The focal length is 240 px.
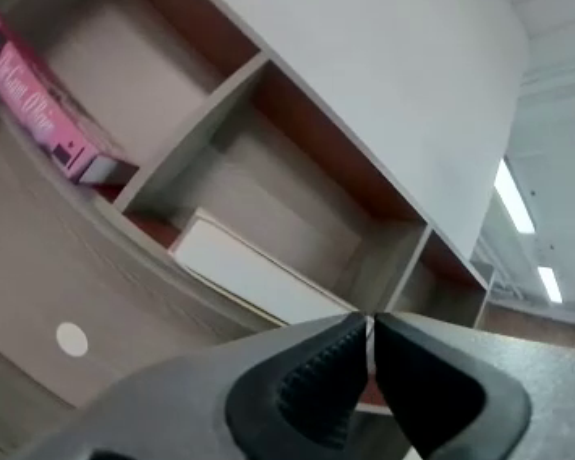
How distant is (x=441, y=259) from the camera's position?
0.399 metres

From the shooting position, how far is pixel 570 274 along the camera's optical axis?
2.004 meters

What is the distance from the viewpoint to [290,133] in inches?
14.00

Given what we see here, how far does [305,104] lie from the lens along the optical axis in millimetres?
263

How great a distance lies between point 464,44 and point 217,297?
93.0 cm

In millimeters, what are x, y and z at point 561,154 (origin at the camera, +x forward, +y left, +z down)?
(1105, -2170, -566)

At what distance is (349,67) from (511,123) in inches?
29.97

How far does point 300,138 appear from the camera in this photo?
0.347 meters

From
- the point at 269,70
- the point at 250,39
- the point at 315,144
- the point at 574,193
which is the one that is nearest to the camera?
the point at 250,39

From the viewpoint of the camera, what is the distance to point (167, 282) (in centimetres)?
34.4

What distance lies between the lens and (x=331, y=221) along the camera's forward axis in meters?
0.412

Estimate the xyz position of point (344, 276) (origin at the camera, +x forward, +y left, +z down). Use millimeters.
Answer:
(415, -94, 81)

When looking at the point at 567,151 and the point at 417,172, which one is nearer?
the point at 417,172

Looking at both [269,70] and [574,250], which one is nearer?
[269,70]

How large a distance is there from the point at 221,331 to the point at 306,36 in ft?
1.653

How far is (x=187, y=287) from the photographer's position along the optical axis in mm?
350

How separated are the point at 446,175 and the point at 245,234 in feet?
1.579

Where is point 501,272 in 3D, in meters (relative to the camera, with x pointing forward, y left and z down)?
(3.232, -3.645, 0.915)

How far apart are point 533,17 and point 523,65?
0.448m

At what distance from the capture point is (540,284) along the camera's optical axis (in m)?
2.727

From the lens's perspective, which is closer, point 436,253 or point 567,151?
point 436,253

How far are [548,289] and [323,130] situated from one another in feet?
14.367

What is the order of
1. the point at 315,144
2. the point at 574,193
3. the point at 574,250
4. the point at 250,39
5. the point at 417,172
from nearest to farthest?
the point at 250,39, the point at 315,144, the point at 417,172, the point at 574,193, the point at 574,250
